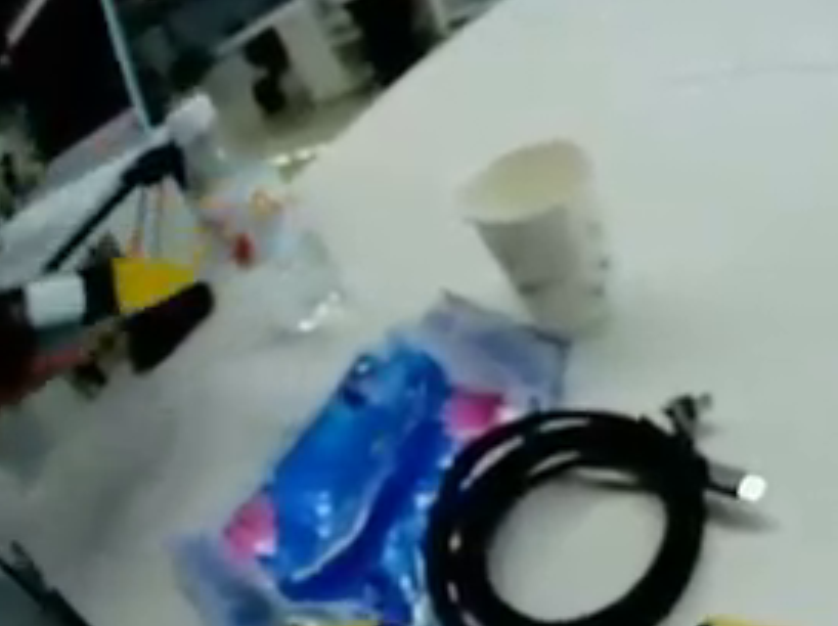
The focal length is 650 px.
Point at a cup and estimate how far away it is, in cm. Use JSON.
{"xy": [532, 200], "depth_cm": 29.2}
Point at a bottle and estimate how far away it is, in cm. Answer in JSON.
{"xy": [237, 194], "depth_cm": 36.7}
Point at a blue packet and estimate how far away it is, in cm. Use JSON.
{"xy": [320, 547], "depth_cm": 23.6}
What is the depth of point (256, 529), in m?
0.262
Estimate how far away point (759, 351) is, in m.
0.273
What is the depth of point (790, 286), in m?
0.294
